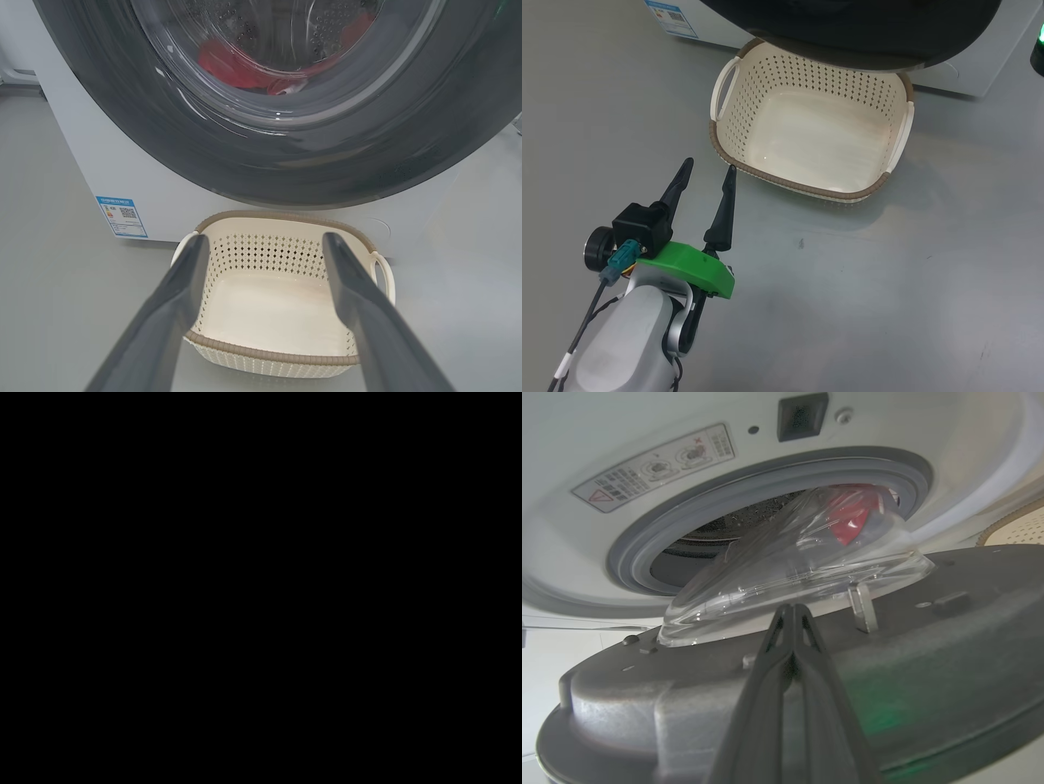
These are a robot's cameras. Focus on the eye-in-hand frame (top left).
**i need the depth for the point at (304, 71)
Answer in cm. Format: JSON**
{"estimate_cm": 37.8}

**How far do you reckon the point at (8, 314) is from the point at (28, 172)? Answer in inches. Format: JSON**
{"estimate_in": 16.1}

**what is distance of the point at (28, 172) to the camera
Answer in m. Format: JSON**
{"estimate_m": 0.724}

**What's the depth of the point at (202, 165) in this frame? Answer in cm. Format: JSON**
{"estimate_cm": 37.5}

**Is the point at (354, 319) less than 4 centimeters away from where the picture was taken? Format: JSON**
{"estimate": false}

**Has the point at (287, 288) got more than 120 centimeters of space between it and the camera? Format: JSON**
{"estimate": false}

